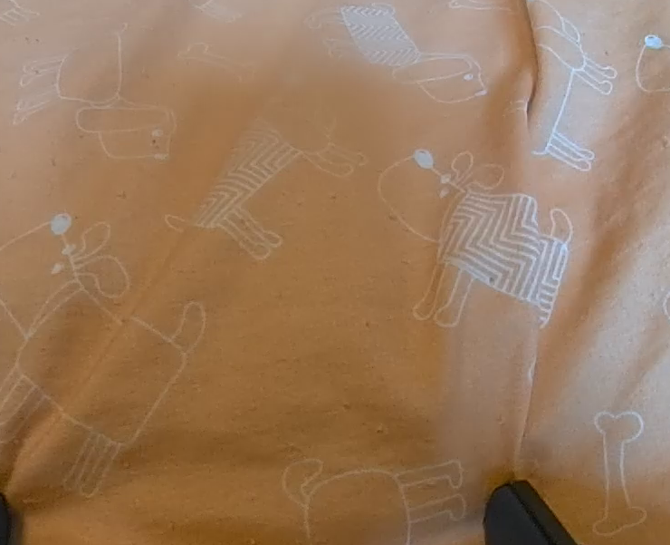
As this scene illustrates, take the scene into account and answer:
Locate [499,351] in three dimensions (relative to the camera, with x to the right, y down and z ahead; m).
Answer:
(0.033, 0.015, 0.109)

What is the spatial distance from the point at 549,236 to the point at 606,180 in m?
0.027

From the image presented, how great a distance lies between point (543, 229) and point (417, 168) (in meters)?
0.032

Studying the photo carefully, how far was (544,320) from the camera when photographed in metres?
0.113

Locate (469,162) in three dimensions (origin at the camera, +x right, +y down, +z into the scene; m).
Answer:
(0.032, -0.026, 0.128)

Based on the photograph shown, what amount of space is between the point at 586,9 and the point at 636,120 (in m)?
0.046

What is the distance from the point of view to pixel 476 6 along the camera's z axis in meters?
0.152

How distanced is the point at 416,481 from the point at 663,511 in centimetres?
5.9

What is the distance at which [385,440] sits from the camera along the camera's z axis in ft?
0.341

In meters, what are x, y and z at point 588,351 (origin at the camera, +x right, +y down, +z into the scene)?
(0.055, 0.015, 0.111)

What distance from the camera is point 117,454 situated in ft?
0.327

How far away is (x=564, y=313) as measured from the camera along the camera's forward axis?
0.114m

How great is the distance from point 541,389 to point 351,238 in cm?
5.2

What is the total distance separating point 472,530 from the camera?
10.1cm

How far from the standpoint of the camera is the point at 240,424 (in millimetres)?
104

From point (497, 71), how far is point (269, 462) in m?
0.113

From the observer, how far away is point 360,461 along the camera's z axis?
0.103 m

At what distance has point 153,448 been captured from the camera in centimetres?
10.1
